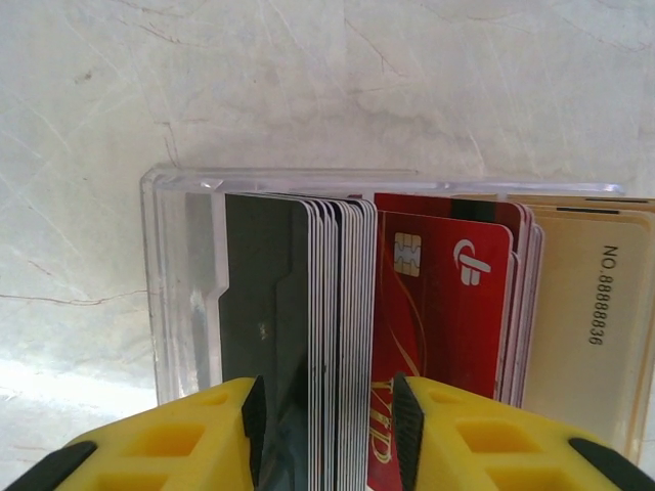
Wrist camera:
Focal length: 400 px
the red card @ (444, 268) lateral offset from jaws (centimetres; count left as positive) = -2.6
